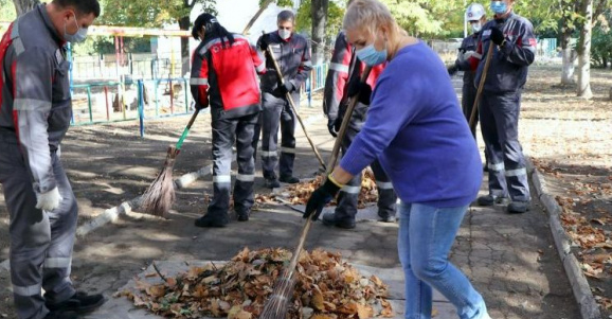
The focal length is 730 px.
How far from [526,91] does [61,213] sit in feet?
73.8

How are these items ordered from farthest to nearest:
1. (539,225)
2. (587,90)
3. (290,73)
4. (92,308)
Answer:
(587,90)
(290,73)
(539,225)
(92,308)

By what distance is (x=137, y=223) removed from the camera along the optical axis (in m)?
7.20

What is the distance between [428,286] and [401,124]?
992mm

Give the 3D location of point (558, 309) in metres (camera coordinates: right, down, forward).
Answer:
(1.71, 1.02, 4.84)

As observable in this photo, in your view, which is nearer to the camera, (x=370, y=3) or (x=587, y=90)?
(x=370, y=3)

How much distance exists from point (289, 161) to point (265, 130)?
2.17 ft

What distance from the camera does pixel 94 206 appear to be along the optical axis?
25.3 ft

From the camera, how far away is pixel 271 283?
4756mm

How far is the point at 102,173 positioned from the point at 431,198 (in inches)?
274

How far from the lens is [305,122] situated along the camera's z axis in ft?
53.5

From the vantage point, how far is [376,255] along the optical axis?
19.9ft

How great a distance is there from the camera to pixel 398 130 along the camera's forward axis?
3.44m

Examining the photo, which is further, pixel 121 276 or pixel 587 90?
pixel 587 90

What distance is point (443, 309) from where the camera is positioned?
4.74 metres

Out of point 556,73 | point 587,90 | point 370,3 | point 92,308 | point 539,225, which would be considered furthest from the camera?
point 556,73

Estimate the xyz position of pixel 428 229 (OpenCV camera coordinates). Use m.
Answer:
(0.61, 0.35, 3.58)

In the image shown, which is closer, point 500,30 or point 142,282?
point 142,282

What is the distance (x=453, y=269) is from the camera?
3.80 metres

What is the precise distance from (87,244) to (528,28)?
4.62 metres

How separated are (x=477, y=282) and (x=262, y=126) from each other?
4237mm

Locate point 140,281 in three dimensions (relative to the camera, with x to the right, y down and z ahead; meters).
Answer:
(-1.18, 0.87, 5.23)

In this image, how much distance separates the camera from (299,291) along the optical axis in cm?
462
